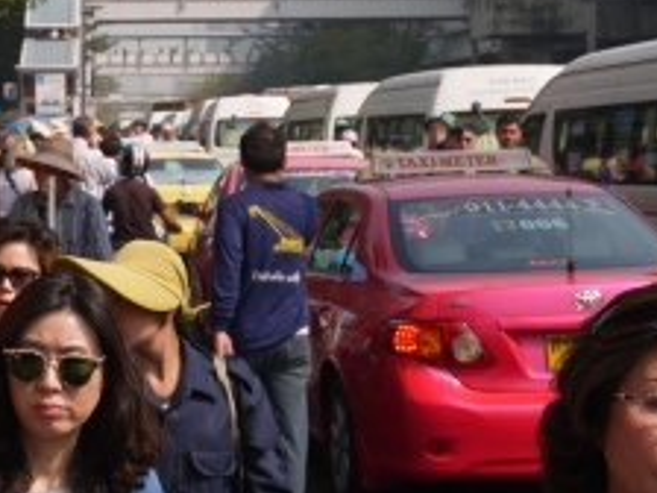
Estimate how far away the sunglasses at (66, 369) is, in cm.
268.7
